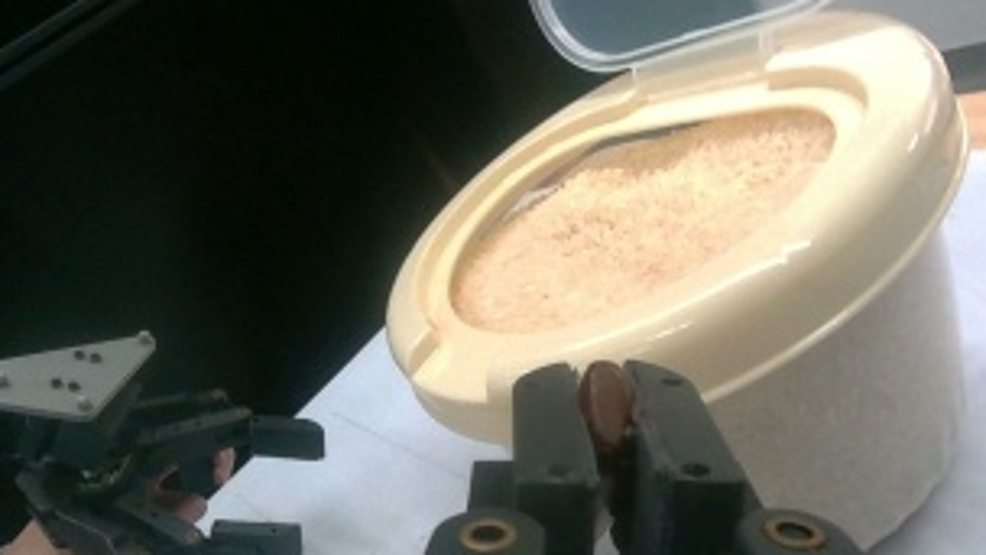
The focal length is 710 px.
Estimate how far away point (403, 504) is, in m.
0.438
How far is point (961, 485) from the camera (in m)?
0.263
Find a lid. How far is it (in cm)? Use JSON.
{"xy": [608, 30], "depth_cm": 29.5}
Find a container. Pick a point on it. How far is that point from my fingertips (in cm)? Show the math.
Where the fingertips would meet: pixel (589, 423), depth: about 11.2 cm
Container: pixel (799, 309), depth: about 16.7 cm
Forward = object depth - fingertip depth = 16.7 - 11.2 = 5.5 cm
Right of the fingertips: about 5.4 cm
Down from the fingertips: about -2.4 cm
Straight-line distance = sqrt(forward^2 + right^2 + down^2) = sqrt(5.5^2 + 5.4^2 + (-2.4)^2) = 8.1 cm
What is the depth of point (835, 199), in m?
0.172
